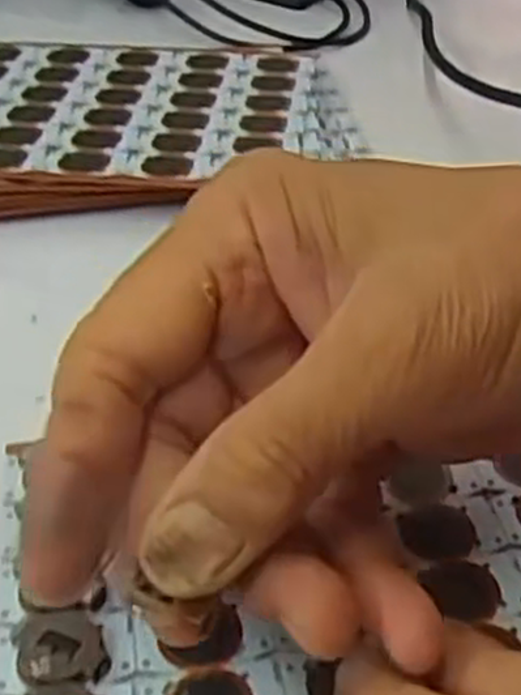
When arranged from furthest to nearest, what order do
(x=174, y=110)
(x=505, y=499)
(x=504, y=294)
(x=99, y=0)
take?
(x=99, y=0) > (x=174, y=110) > (x=505, y=499) > (x=504, y=294)

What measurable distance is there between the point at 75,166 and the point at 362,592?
217 millimetres

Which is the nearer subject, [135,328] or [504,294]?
[504,294]

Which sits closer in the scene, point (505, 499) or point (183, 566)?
point (183, 566)

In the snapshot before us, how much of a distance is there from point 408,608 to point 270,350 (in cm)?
6.0

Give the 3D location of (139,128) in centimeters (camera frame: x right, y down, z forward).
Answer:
(-4.5, -8.2, 37.7)

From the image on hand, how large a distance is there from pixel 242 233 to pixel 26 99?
9.17 inches

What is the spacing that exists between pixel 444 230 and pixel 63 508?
89 mm

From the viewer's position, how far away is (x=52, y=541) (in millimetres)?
188

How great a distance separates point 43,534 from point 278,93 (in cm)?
25.6

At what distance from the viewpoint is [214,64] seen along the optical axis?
421 mm

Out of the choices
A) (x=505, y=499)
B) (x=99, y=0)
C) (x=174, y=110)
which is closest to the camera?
(x=505, y=499)

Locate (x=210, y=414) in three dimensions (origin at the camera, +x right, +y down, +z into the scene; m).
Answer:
(-0.011, 0.015, 0.217)

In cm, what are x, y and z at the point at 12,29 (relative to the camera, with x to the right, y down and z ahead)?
(-12.3, -15.8, 50.2)

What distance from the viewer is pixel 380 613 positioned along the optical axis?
18.7 centimetres

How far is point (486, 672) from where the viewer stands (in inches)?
7.16

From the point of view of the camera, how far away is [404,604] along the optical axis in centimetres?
18.8

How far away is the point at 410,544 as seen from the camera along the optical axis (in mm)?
238

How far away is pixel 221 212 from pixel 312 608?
7.9 cm

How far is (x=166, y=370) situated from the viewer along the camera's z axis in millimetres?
203

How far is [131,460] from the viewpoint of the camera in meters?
0.202

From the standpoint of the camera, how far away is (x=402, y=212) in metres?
0.190

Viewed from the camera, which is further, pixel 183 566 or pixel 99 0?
pixel 99 0
